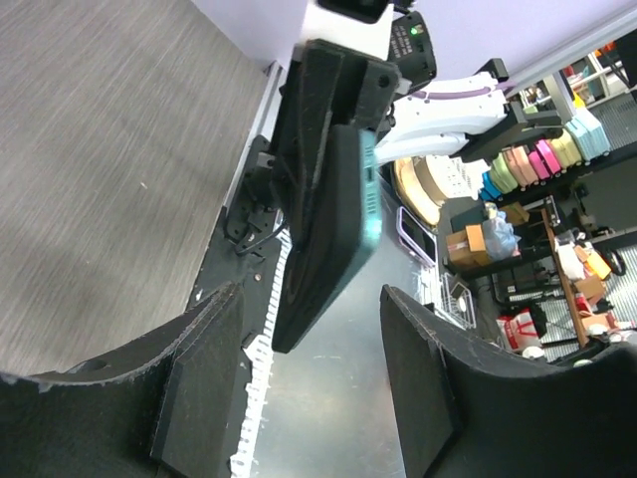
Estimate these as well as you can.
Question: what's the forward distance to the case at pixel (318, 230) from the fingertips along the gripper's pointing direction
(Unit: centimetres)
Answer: around 3.8 cm

